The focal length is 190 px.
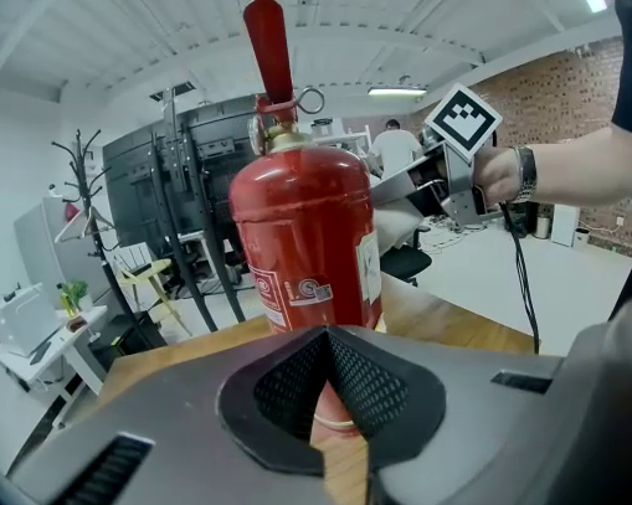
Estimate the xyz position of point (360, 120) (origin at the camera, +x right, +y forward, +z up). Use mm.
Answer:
(916, 3238, 2704)

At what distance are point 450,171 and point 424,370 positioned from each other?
0.195 m

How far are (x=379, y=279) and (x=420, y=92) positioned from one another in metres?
4.107

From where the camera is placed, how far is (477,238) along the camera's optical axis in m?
2.079

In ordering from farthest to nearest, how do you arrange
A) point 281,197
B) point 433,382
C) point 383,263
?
point 383,263 > point 281,197 > point 433,382

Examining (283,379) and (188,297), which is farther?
(188,297)

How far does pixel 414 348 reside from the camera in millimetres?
70

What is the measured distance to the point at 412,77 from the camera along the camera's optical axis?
2306mm

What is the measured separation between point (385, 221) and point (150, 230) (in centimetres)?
126.3

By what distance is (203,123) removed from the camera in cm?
79.7

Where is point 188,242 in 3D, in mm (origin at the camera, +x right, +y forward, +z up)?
(-2068, 2734, 114)

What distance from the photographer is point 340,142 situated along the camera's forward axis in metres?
3.101

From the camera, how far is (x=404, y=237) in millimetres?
243

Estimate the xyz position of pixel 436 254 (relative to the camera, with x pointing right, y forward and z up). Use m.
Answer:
(1.468, 2.060, -0.062)

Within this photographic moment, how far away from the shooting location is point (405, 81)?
2.408 m

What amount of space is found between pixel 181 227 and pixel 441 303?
1.227 m

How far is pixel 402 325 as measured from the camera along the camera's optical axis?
1.413ft

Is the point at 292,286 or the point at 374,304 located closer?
the point at 292,286

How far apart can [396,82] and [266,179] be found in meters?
4.268

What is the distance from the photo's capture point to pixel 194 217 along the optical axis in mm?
909

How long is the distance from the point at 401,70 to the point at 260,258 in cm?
390.7

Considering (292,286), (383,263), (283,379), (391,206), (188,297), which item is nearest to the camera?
(283,379)

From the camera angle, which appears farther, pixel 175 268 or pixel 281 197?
pixel 175 268
